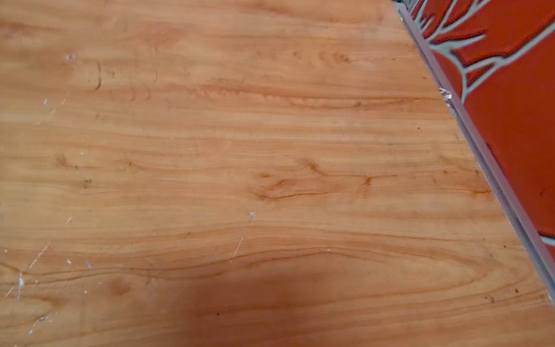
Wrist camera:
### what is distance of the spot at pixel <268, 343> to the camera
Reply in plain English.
Roughly 149mm from the viewpoint.

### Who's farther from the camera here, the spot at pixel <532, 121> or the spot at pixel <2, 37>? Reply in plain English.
That's the spot at pixel <532, 121>.

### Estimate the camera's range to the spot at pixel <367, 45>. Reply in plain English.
Roughly 332mm from the viewpoint.

